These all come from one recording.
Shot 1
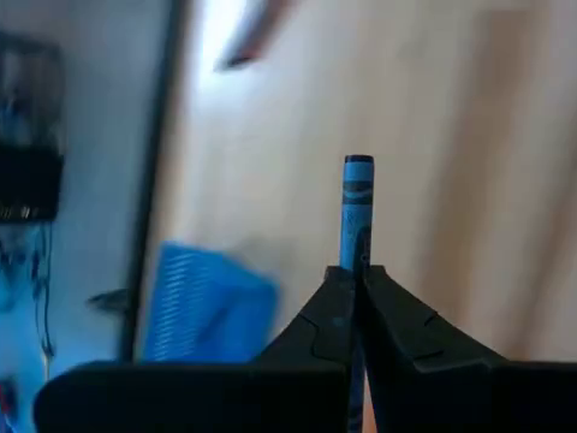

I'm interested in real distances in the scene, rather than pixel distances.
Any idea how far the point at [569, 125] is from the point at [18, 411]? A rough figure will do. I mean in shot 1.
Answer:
4.05 meters
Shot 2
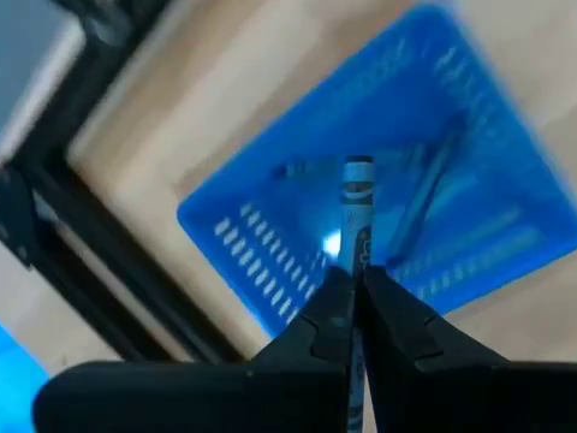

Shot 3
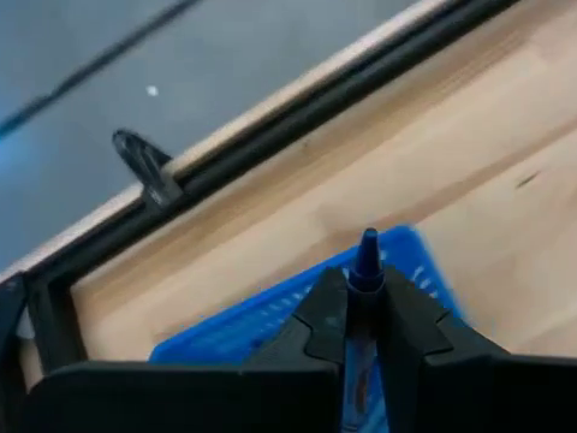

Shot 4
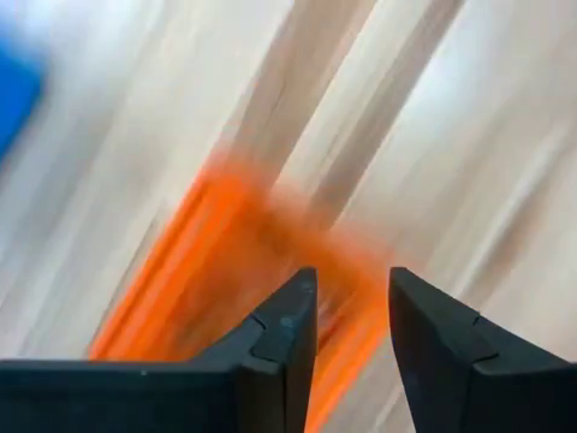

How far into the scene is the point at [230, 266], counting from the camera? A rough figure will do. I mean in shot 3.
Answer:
0.27 meters
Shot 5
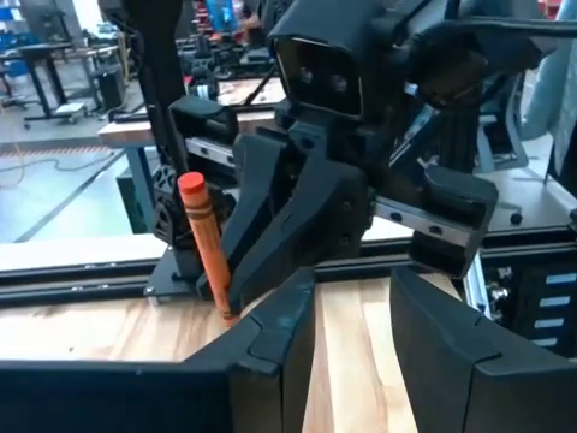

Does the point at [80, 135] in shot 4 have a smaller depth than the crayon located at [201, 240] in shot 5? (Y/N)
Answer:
N
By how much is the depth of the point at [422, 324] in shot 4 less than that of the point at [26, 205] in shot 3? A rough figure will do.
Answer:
1.47 meters
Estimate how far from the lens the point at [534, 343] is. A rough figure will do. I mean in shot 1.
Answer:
0.22 meters
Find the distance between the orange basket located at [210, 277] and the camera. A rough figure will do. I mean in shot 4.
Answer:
0.24 meters
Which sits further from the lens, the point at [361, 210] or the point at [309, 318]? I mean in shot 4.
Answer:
The point at [361, 210]
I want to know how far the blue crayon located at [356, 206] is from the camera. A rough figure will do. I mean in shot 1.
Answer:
0.10 meters
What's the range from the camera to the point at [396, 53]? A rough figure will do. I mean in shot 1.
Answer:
0.28 meters
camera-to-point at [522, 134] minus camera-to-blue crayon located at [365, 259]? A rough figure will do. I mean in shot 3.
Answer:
0.14 meters
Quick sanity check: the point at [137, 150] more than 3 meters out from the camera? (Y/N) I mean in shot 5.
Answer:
N
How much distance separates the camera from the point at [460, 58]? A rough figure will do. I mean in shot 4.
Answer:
0.22 meters
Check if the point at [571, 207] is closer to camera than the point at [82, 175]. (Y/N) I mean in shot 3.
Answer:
Y
